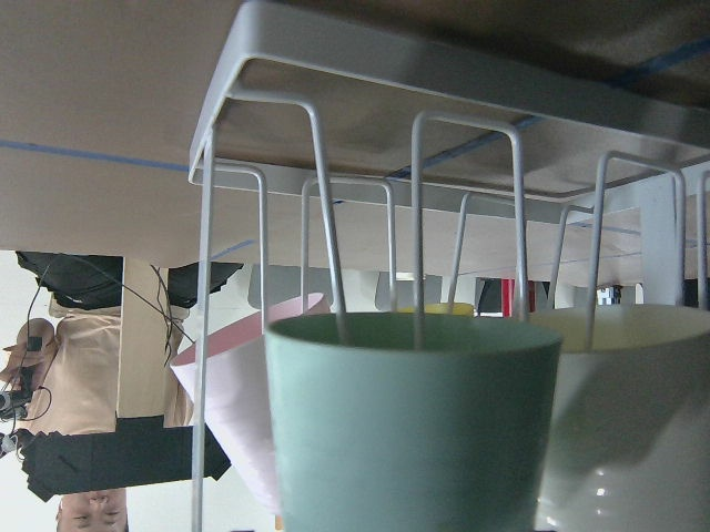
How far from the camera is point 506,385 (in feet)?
0.346

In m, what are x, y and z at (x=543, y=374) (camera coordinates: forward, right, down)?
(0.113, 0.041, 0.023)

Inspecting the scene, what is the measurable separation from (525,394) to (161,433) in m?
1.237

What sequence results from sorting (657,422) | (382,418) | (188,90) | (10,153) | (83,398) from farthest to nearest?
(83,398)
(10,153)
(188,90)
(657,422)
(382,418)

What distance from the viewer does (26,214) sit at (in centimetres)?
37.6

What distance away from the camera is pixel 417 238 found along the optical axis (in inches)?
6.81

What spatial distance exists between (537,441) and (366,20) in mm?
111

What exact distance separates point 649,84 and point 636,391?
0.099 metres

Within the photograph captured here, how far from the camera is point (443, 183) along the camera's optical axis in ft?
0.946

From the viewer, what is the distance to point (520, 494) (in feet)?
0.370

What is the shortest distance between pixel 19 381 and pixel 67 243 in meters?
0.935

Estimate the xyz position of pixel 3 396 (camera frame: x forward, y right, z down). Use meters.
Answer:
(1.145, -0.784, 0.284)

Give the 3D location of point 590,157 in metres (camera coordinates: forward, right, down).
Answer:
(0.240, 0.109, -0.052)

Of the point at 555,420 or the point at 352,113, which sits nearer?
the point at 555,420

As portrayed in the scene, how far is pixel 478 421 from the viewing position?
0.104 meters

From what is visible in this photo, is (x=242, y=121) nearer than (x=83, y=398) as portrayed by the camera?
Yes

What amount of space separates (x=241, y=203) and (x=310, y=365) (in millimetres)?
249

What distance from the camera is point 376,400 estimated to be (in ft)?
0.338

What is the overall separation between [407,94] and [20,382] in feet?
4.540

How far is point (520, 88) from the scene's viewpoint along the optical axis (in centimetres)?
15.3

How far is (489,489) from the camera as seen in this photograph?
107mm

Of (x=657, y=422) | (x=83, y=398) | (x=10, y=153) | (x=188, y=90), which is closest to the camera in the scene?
(x=657, y=422)
